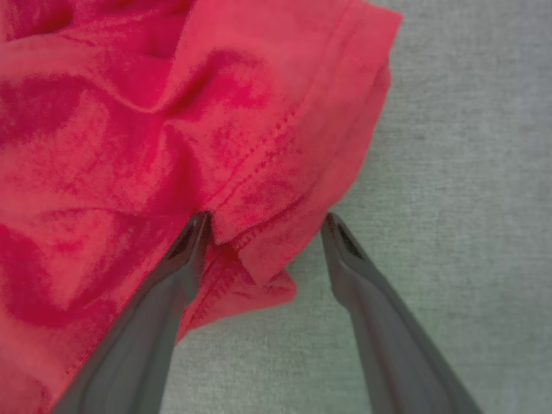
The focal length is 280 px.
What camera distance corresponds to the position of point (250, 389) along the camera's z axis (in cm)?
12.1

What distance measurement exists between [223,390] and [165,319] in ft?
0.25

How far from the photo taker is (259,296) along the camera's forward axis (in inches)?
4.50

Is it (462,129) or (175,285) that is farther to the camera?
(462,129)

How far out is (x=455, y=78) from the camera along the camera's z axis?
4.31 inches

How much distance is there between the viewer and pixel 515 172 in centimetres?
10.9

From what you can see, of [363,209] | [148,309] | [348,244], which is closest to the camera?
[148,309]

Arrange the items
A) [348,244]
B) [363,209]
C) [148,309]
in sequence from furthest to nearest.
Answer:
[363,209] > [348,244] > [148,309]

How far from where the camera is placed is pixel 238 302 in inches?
4.50

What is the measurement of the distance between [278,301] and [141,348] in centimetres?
6.3

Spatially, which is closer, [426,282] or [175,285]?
[175,285]

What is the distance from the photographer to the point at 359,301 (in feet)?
0.25

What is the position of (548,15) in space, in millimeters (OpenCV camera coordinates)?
(107, -75, 108)

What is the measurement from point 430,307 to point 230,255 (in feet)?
0.27

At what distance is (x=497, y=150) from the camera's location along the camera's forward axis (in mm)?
109

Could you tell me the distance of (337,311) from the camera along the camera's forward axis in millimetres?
115

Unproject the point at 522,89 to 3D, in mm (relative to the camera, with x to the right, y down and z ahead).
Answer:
(95, -45, 108)

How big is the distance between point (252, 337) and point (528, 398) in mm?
115

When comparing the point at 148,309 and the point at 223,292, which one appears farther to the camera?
the point at 223,292

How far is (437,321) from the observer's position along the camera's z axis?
4.45 inches

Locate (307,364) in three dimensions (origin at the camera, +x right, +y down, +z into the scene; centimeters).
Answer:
(1.3, 6.6, 11.8)

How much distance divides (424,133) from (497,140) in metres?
0.03

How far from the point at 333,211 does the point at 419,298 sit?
4.8 cm
